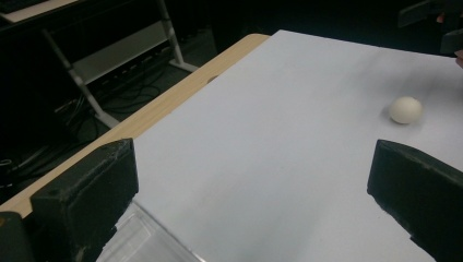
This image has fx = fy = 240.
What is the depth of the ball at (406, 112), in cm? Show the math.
True size ≈ 3.7 cm
Opposite edges: (395, 101), (414, 120)
Apparent size = sqrt((414 - 395)^2 + (120 - 101)^2) = 27 px
Distance from the camera = focal length * true size / apparent size = 240 * 3.7 / 27 = 32.9 cm
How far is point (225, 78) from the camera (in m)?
0.52
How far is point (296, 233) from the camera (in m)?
0.27
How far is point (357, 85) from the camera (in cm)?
43.9
